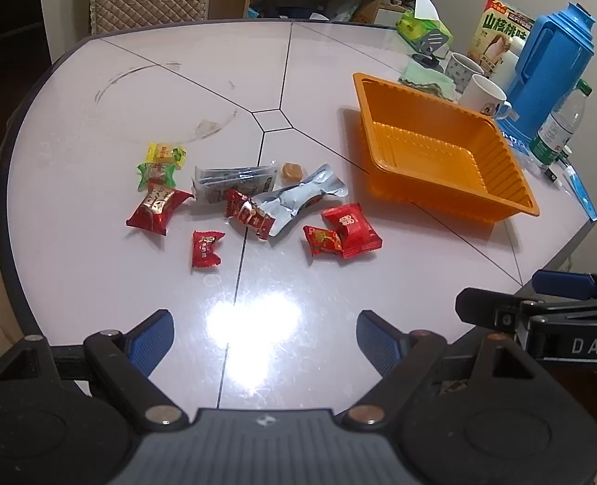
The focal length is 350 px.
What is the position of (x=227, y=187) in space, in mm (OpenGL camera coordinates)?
(-68, 54, -329)

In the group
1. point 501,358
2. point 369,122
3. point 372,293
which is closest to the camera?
point 501,358

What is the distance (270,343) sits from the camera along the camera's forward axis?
0.29 meters

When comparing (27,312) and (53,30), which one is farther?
(53,30)

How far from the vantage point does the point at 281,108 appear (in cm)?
47.8

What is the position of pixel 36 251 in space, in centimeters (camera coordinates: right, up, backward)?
(-26.1, -1.2, -27.5)

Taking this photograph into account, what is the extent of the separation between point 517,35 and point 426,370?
0.93 meters

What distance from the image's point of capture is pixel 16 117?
1.172ft

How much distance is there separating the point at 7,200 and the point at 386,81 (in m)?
0.54

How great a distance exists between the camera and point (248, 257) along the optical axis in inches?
13.19

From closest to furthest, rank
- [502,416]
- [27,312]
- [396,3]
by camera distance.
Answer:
[502,416]
[27,312]
[396,3]

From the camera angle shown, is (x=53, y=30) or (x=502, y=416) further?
(x=53, y=30)

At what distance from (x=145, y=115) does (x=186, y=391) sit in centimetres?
35.0

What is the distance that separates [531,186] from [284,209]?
0.52m

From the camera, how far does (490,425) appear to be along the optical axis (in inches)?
2.07

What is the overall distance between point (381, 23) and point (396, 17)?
0.292 feet

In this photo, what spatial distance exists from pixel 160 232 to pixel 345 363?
0.21m

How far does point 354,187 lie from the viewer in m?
0.42

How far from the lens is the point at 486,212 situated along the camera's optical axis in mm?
427

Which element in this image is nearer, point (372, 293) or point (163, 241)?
point (163, 241)

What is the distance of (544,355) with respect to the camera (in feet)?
0.34

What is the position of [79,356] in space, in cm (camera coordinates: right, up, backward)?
(-6.1, -3.3, -8.0)

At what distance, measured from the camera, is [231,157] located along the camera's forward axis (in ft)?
1.32
